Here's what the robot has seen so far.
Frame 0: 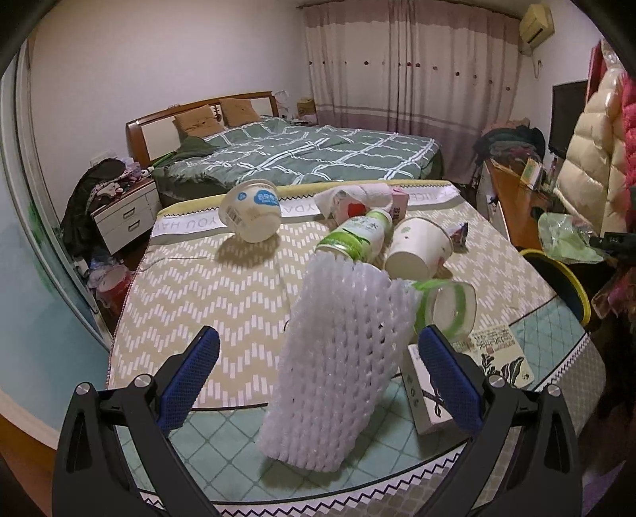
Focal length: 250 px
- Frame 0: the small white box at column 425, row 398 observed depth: 143 mm
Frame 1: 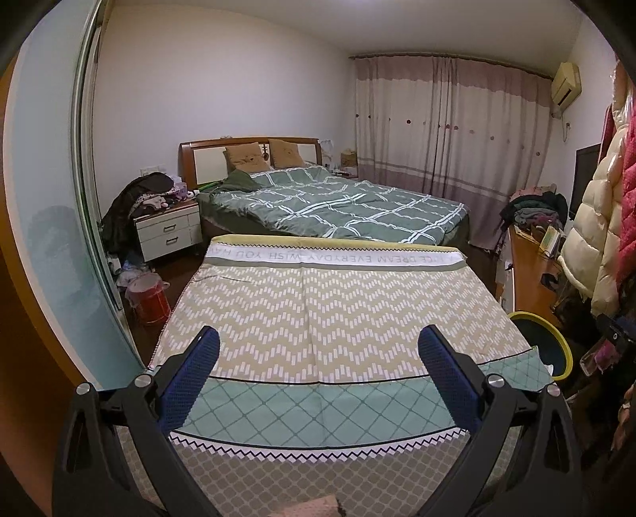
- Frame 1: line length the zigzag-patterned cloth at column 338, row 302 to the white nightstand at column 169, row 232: 1851 mm
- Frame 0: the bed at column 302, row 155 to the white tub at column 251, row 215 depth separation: 1058 mm
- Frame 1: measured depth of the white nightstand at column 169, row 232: 1749 mm
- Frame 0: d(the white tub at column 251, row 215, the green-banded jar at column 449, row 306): 249 mm
